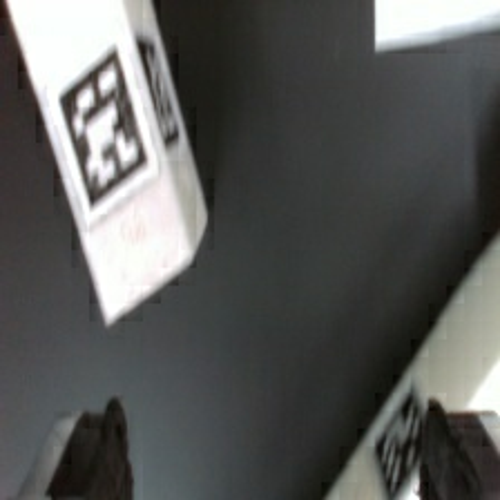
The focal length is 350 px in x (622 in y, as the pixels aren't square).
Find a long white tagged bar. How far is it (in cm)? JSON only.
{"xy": [99, 72], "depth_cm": 10.1}
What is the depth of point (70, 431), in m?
0.073
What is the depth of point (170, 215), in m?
0.105
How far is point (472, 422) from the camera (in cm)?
7.2
